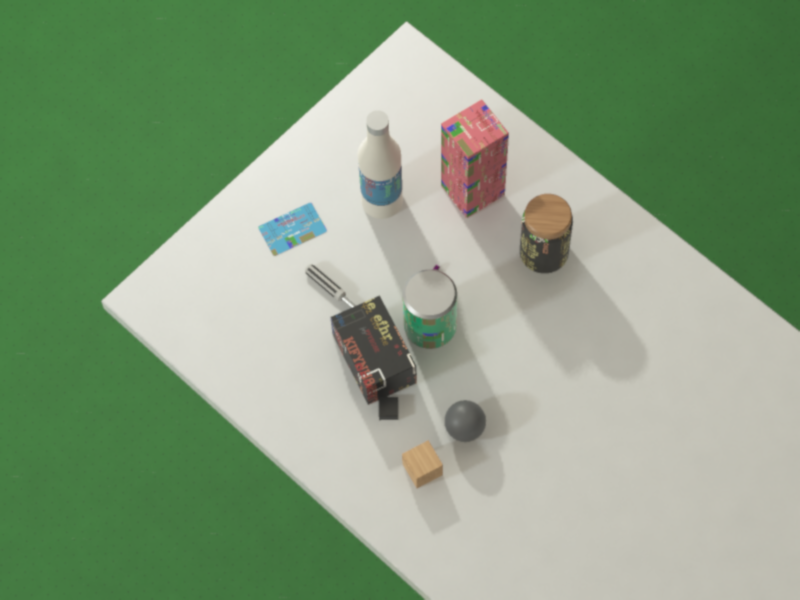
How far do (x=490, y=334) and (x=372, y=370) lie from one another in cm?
19.1

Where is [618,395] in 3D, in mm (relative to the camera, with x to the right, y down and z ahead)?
(300, 131, 2684)

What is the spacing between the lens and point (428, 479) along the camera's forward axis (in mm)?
2625

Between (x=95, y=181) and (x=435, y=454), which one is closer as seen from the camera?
(x=435, y=454)

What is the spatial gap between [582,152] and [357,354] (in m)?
1.127

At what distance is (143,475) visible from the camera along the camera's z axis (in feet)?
11.135

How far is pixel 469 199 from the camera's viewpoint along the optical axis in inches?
108.33

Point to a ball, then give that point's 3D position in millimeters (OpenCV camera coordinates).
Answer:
(465, 421), at (87, 162, 2614)

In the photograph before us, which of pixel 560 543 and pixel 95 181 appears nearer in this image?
pixel 560 543

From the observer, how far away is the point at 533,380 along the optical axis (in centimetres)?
269.6

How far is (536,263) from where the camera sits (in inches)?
107.57

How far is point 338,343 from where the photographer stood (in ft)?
8.877

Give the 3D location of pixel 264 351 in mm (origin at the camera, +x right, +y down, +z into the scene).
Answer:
(-188, 72, 2721)

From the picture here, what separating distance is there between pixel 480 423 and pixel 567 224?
0.296 meters

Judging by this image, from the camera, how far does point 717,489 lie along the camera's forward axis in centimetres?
262.6

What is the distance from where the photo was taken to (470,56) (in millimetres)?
3734

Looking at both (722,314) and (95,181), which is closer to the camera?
(722,314)

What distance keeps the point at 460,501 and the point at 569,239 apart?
1.287 ft

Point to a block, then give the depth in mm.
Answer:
[388, 408], 2666 mm
